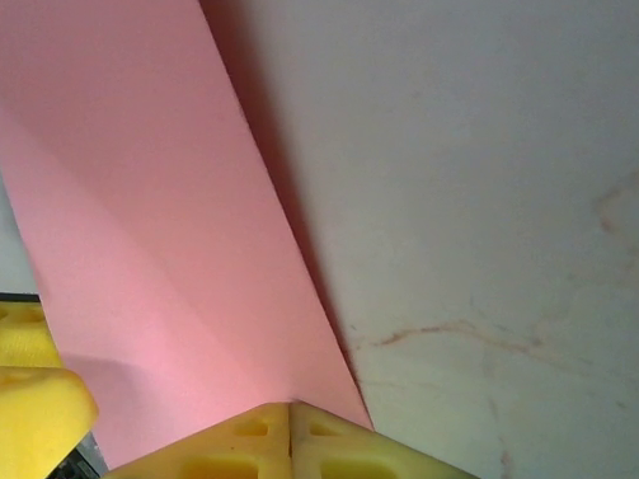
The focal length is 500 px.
Which one is more distant from the lens: the point at (214, 477) or the paper at (135, 236)? Tell me briefly.
My answer is the paper at (135, 236).
Is the gap between the camera and the point at (313, 289) smaller than 200 millimetres?
yes
Calculate the distance from the point at (275, 385) to the point at (172, 88). Tell me briefly.
It's about 54 millimetres.
i need the depth for the point at (247, 466)
Tell me briefly.
Roughly 70 millimetres from the viewpoint.
Between the point at (136, 245) and the point at (172, 88), which is further from where the shot was taken? Tell me briefly.
The point at (136, 245), it's more distant.
Along the viewing direction, how far away is the point at (275, 385)? Tell me briefly.
Depth: 90 millimetres.
Let me check the distance from the paper at (135, 236) to the point at (136, 245). Tell me briefly.
They're about 3 millimetres apart.
please estimate depth for the point at (40, 405)
Tell me briefly.
Looks like 106 millimetres.
